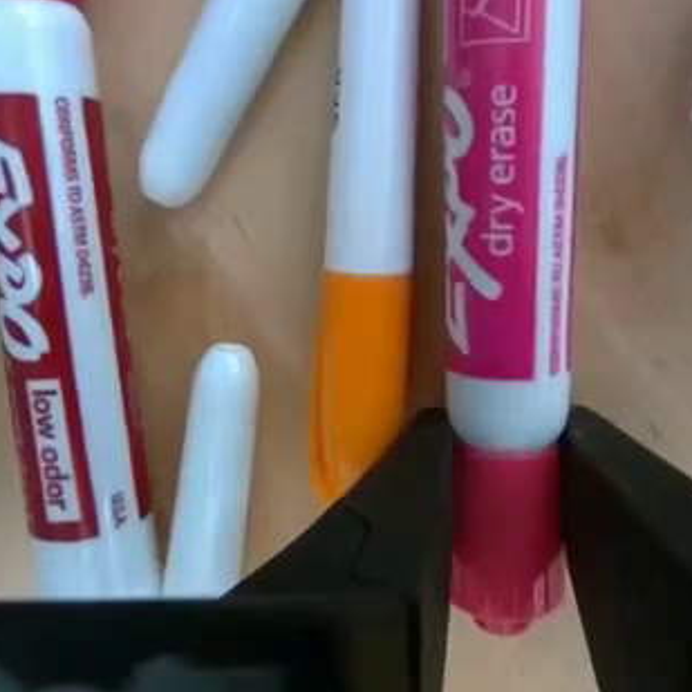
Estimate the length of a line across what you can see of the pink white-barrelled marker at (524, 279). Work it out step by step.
True size: about 1.5 cm
Endpoints: (446, 279), (569, 279)
Size in pixels = 569 - 446 = 123 px
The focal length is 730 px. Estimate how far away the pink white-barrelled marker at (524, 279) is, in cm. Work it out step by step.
Distance = focal length * true size / size in pixels = 730 * 1.5 / 123 = 8.9 cm
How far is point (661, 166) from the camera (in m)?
0.100
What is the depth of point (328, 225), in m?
0.102
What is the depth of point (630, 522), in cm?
7.6
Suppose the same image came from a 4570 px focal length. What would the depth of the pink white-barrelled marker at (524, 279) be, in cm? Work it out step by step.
Distance = focal length * true size / size in pixels = 4570 * 1.5 / 123 = 55.7 cm
